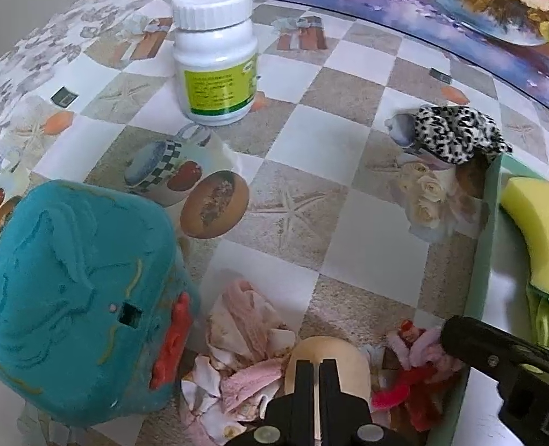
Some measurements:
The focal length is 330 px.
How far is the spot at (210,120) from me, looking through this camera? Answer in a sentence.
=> The spot at (210,120) lies at roughly 0.236 m from the camera.
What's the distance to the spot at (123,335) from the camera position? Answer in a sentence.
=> The camera sees the spot at (123,335) at a depth of 0.086 m.
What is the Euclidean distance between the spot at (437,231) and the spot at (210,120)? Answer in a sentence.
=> The 3D distance between the spot at (437,231) and the spot at (210,120) comes to 0.179 m.
